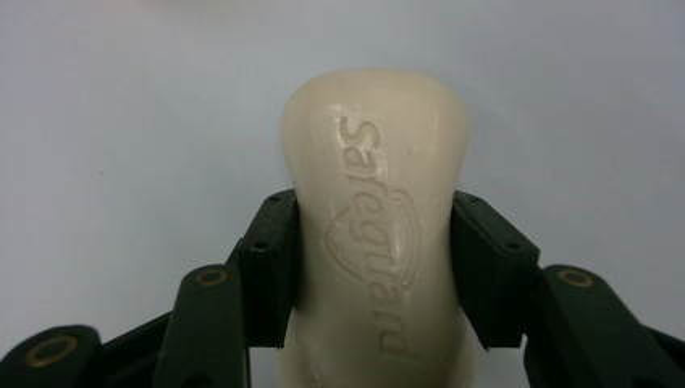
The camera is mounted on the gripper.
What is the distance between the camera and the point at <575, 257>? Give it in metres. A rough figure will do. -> The range from the camera to the point at <575, 257> is 0.12 metres.
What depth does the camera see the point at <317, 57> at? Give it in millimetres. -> In camera coordinates, the point at <317, 57> has a depth of 135 millimetres.
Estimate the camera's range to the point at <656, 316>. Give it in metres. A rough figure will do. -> From the viewpoint of this photo, the point at <656, 316> is 0.12 metres away.
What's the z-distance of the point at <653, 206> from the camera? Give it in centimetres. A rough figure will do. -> Relative to the camera, the point at <653, 206> sits at a depth of 12 centimetres.
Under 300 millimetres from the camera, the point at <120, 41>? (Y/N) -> Y.
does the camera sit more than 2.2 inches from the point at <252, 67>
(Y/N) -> Y.
